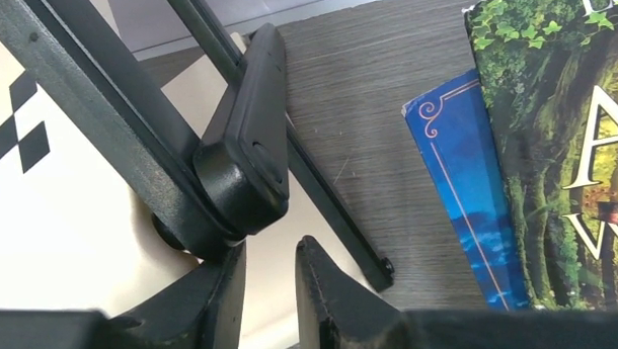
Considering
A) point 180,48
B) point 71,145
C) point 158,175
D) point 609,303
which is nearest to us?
point 158,175

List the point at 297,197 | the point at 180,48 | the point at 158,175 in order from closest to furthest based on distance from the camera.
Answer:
the point at 158,175 < the point at 297,197 < the point at 180,48

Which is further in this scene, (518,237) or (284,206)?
(518,237)

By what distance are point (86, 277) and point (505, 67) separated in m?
0.17

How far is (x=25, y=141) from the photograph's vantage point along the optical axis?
125 millimetres

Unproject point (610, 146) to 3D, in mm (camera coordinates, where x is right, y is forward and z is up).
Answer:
(101, 155, 9)

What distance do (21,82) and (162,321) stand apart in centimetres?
10.5

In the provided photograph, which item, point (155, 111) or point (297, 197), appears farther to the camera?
point (297, 197)

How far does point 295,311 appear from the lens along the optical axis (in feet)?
0.95

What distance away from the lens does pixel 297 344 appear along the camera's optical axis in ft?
1.02

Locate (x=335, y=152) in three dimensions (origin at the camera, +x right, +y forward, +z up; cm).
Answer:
(2.0, 34.1, 1.7)

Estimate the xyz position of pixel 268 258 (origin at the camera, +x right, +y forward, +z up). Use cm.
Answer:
(-2.9, 30.7, -6.0)

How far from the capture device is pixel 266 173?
0.10 meters

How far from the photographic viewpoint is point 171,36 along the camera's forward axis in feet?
1.44

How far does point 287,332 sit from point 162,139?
22.9cm

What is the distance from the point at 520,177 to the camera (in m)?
0.17

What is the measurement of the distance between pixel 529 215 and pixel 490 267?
0.087ft

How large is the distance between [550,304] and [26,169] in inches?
6.75

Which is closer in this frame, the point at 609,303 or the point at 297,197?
the point at 609,303

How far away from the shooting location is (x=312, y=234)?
0.985ft

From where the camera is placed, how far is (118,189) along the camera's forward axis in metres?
0.10

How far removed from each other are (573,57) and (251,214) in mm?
138

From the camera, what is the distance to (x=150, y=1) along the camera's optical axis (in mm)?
397
